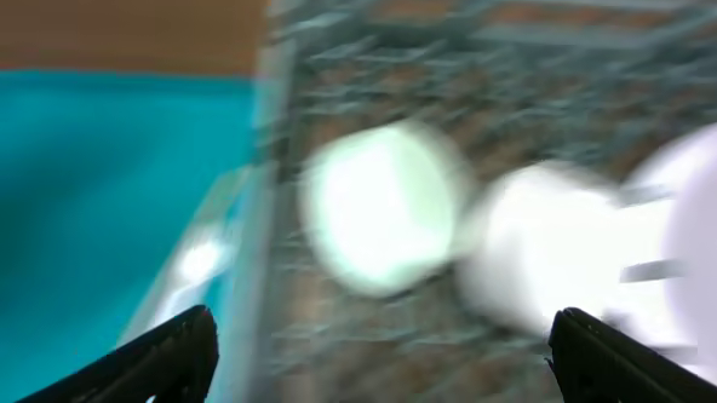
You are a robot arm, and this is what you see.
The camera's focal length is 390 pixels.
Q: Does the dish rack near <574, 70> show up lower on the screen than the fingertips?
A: No
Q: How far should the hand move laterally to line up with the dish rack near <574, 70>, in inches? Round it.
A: Right by 7in
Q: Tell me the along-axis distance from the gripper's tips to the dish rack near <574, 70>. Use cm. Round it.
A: 30cm
